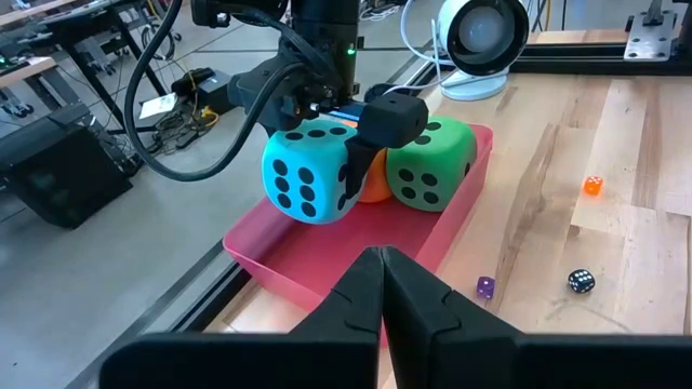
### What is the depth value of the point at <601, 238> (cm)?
About 31.7 cm

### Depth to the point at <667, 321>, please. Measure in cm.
About 25.4 cm

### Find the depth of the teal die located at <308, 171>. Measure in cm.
About 30.9 cm

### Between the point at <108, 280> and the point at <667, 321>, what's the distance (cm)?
About 212.9 cm

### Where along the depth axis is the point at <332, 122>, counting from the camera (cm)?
About 34.6 cm

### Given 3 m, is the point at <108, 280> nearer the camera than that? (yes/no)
Yes

